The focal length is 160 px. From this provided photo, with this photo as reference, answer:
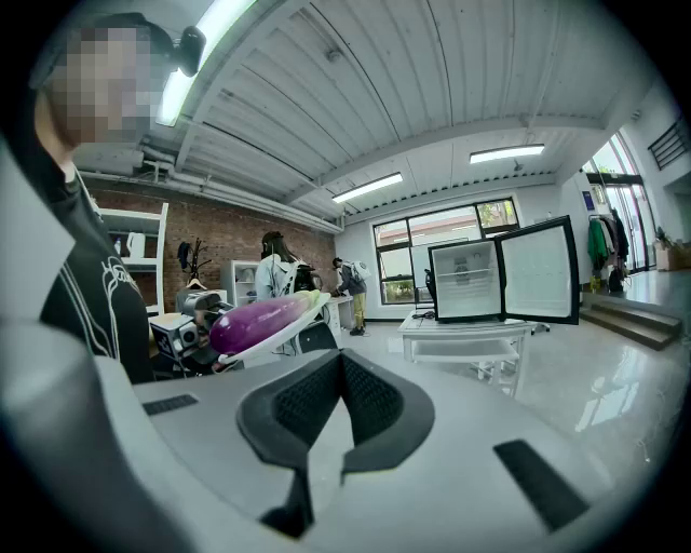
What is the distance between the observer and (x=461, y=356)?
833mm

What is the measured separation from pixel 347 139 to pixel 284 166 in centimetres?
97.8

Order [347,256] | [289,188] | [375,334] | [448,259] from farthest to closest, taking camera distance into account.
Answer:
[347,256]
[375,334]
[289,188]
[448,259]

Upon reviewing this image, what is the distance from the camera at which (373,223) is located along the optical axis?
13.925 feet

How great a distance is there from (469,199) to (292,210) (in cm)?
390.1

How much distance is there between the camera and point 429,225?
147.01 inches

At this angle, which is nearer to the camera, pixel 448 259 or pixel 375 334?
pixel 448 259

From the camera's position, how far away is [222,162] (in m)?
1.76

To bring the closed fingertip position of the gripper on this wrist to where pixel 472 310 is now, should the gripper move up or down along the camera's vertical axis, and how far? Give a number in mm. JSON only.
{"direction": "down", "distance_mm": 203}

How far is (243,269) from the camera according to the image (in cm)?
212.3

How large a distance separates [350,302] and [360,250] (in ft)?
4.82

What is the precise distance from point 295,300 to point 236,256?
8.968ft

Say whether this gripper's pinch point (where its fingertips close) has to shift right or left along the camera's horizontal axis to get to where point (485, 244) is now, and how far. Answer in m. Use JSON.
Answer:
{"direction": "right", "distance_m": 0.856}

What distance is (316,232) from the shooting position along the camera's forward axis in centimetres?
416.3

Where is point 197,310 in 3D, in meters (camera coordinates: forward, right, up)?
(0.214, -0.248, -0.063)

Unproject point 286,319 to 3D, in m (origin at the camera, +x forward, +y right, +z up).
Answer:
(0.183, -0.069, -0.055)

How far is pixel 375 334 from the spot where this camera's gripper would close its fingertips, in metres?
3.41

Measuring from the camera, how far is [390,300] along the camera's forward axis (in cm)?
411.5

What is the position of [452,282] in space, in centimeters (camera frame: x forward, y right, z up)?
(106.2, 78.5, -7.1)

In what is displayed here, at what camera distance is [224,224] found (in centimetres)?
219.9

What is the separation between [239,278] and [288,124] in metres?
2.06

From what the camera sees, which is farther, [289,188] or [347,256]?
[347,256]

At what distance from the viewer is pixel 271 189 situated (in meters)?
2.75

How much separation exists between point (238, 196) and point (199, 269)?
1258 mm

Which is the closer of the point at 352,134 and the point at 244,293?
the point at 352,134

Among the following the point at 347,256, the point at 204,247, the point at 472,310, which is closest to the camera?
the point at 472,310

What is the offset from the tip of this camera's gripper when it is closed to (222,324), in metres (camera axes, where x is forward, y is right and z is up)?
(0.027, -0.112, 0.002)
